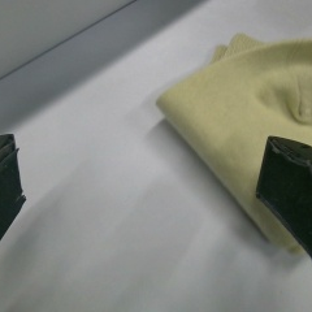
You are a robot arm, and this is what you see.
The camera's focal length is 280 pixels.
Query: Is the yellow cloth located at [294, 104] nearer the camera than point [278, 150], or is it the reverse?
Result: point [278, 150]
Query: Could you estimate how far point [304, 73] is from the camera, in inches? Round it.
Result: 5 inches
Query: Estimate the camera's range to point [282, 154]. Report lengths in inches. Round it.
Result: 3 inches
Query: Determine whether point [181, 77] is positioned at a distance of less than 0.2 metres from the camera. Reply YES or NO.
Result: YES
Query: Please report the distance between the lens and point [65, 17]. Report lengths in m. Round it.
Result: 0.14 metres
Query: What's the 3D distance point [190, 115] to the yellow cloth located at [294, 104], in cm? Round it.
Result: 5 centimetres
